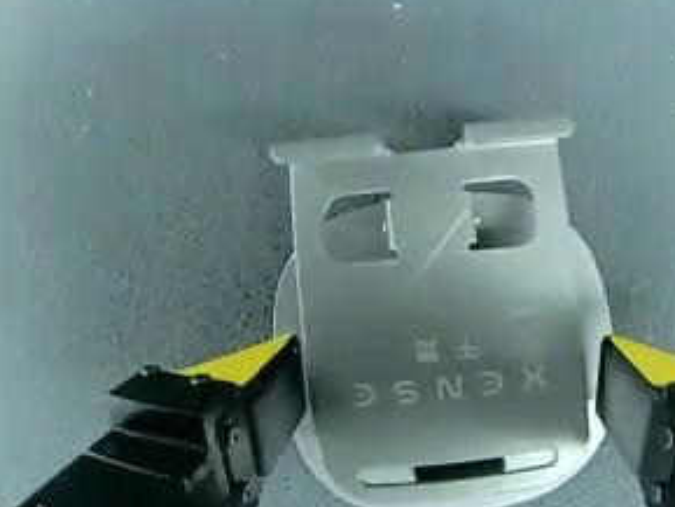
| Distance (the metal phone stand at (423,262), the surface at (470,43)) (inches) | 2.5 |
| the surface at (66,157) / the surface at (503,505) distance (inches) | 6.4 |
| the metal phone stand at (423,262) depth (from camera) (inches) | 4.0 |
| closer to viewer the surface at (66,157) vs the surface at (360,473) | surface at (360,473) |
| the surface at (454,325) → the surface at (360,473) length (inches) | 1.6 |
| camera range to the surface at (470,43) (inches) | 4.7 |
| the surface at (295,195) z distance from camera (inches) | 4.2 |
